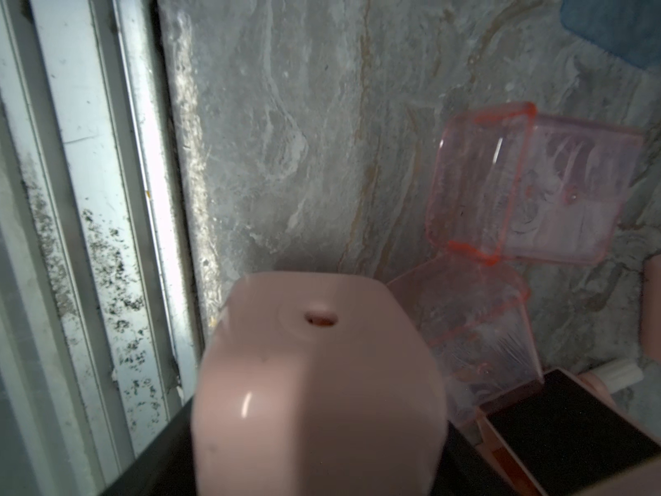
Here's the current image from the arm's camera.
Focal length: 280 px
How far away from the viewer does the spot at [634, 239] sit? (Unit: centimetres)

15.0cm

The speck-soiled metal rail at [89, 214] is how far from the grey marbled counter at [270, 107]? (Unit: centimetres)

8.5cm

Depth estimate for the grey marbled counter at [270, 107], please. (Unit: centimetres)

10.8cm

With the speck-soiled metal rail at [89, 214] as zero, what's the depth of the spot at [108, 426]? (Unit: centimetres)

2.4cm

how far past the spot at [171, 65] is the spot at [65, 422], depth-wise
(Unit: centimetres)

2.6cm

